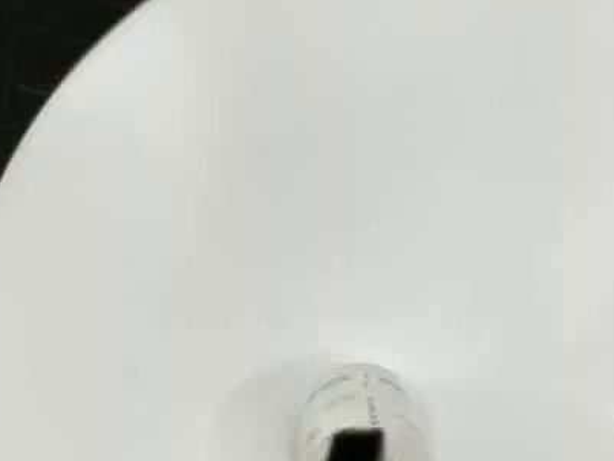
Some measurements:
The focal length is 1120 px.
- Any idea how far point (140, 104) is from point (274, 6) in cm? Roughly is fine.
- about 9 cm
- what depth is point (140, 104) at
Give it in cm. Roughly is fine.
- about 60 cm
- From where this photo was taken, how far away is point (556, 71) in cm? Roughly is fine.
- about 62 cm
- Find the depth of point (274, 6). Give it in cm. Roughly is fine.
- about 59 cm
